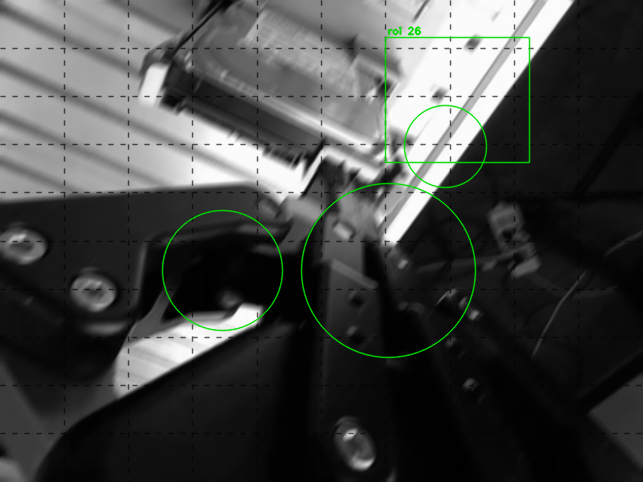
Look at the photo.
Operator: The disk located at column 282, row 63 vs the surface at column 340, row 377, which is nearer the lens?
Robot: surface at column 340, row 377
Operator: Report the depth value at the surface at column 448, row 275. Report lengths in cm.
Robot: 148.2
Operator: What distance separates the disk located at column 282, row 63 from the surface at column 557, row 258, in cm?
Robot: 137.2
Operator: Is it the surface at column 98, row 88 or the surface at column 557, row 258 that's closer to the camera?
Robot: surface at column 98, row 88
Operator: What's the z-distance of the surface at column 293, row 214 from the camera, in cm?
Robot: 13.0
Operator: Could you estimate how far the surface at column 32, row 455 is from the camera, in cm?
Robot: 6.4
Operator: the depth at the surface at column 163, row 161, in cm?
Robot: 38.7
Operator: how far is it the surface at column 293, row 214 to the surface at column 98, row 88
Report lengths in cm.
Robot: 29.1
